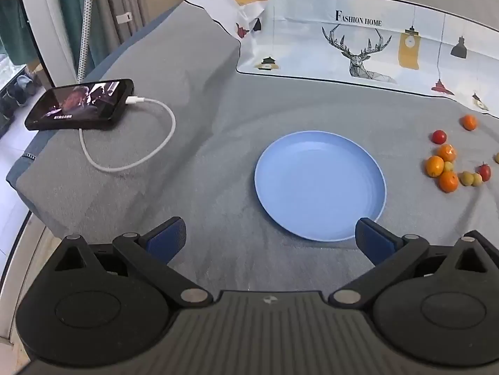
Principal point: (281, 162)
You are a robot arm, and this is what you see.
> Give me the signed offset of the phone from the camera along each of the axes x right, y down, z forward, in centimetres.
(-21.5, -6.1, 24.7)
